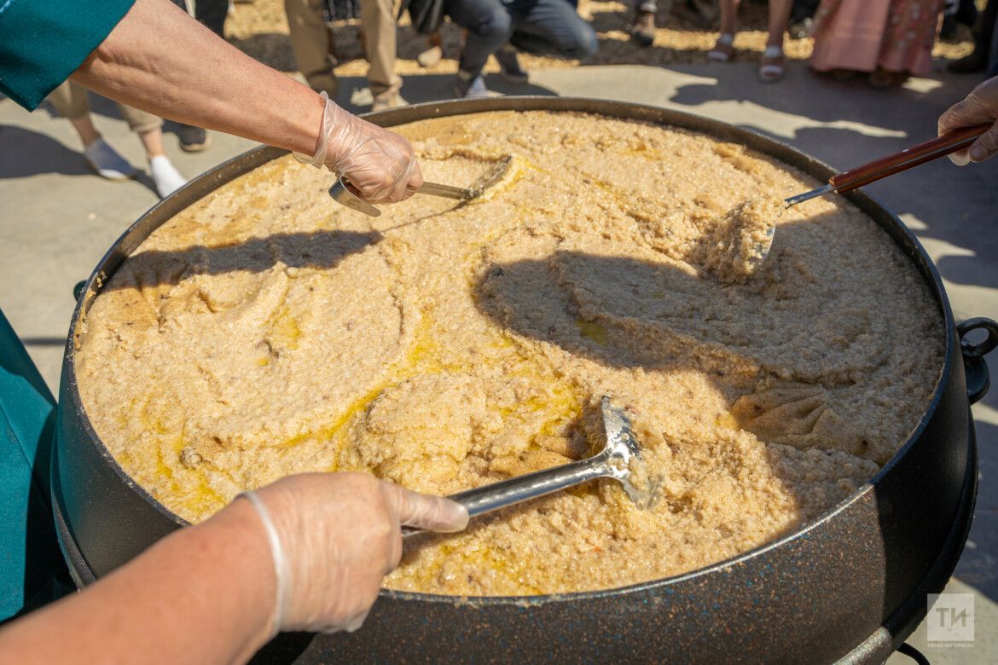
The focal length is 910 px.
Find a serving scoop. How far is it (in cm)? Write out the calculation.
Location: (564, 472)
Edge pixels: (403, 533), (638, 447)
Size in pixels = sqrt((638 - 403)**2 + (533 - 447)**2) = 250 px
Physical size ~ 21.5 cm
Depth = focal length * physical size / size in pixels = 910 * 21.5 / 250 = 78.3 cm
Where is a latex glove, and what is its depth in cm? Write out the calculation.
Location: (340, 543)
Edge pixels: (279, 586), (442, 498)
Size in pixels = sqrt((442 - 279)**2 + (586 - 498)**2) = 185 px
Physical size ~ 12.9 cm
Depth = focal length * physical size / size in pixels = 910 * 12.9 / 185 = 63.5 cm
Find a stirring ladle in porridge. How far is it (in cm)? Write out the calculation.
Location: (844, 184)
Edge pixels: (743, 240), (988, 123)
Size in pixels = sqrt((988 - 743)**2 + (240 - 123)**2) = 272 px
Physical size ~ 29.5 cm
Depth = focal length * physical size / size in pixels = 910 * 29.5 / 272 = 98.7 cm
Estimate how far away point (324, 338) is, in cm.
97.5
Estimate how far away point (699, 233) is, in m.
1.089
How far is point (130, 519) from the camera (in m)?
0.769
